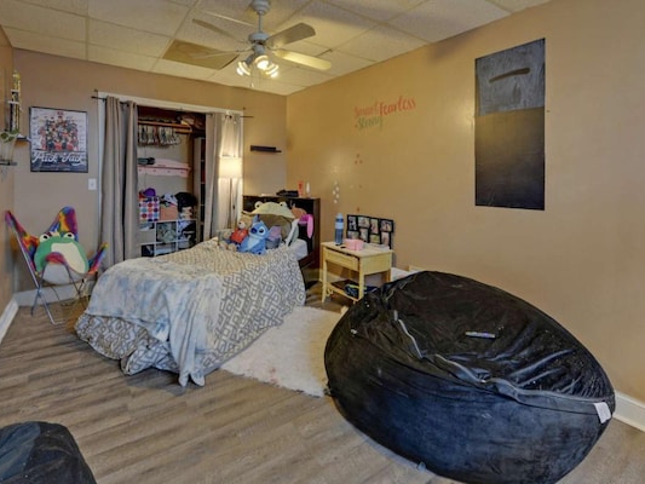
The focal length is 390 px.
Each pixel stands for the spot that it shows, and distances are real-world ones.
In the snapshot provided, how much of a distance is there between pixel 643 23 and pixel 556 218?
115 centimetres

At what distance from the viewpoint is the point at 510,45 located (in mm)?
2848

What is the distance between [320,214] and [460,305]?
2783mm

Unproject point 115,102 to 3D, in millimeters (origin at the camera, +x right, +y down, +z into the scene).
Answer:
(-2192, -1479, 4092)

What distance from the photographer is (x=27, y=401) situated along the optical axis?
2.21 metres

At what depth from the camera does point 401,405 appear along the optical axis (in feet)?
5.96

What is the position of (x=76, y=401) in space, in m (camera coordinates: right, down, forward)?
(-1.44, 0.93, 2.25)

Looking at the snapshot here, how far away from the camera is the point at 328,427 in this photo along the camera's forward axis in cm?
211

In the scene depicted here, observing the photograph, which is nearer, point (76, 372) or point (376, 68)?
point (76, 372)

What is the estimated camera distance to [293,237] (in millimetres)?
4184

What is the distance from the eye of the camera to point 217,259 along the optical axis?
3.30 metres

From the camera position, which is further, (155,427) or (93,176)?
(93,176)

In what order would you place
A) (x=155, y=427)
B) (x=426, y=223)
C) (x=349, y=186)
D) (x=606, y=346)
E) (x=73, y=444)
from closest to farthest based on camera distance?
(x=73, y=444) < (x=155, y=427) < (x=606, y=346) < (x=426, y=223) < (x=349, y=186)

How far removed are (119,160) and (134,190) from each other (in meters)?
0.35

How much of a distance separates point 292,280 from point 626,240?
2.58m

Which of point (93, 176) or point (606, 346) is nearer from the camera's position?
point (606, 346)

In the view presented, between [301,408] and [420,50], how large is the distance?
3.09 metres

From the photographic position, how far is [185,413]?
7.23 ft

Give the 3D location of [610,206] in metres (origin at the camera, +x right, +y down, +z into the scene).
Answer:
(1.70, -0.21, 2.38)

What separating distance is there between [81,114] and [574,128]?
438 cm

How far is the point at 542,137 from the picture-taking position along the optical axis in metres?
2.68

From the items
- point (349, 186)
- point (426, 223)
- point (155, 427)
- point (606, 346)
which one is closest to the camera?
point (155, 427)

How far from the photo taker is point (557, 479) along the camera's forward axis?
1.73 metres
